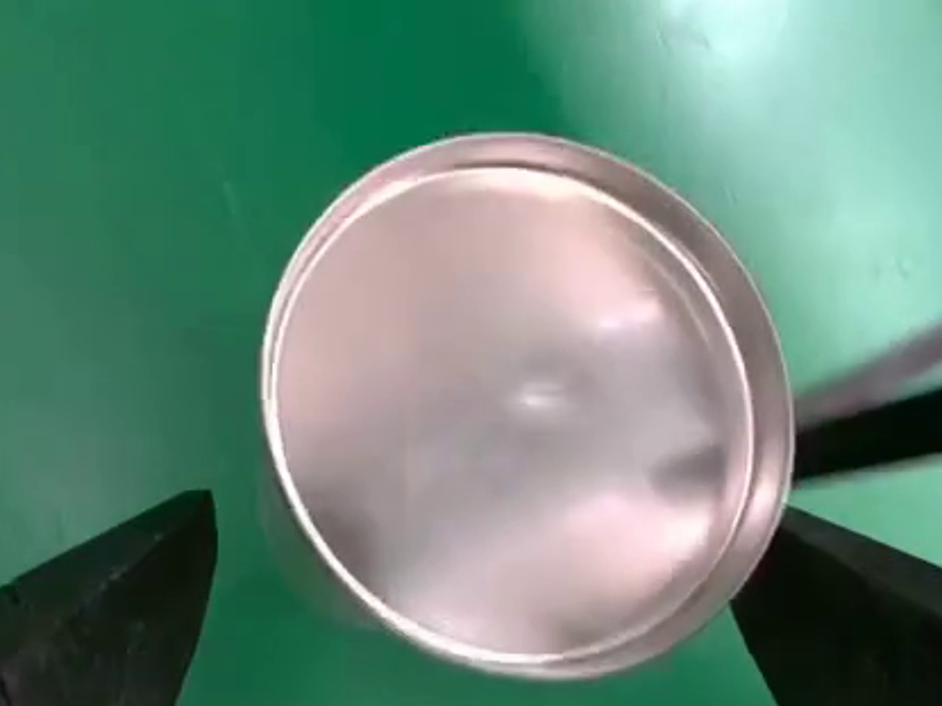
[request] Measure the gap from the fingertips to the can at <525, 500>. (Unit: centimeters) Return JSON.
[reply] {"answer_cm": 2.1}
